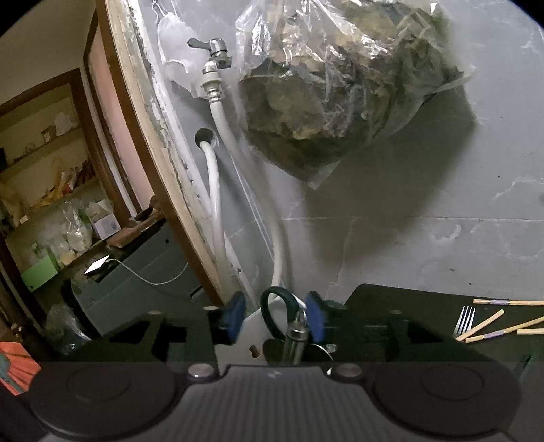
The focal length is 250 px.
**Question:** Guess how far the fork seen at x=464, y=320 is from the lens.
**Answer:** 278 millimetres

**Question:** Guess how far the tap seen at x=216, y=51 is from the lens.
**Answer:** 316 millimetres

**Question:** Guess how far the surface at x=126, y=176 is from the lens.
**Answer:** 1282 millimetres

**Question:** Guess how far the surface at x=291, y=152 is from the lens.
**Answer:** 242 millimetres

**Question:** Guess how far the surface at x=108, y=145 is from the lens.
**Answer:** 1230 millimetres

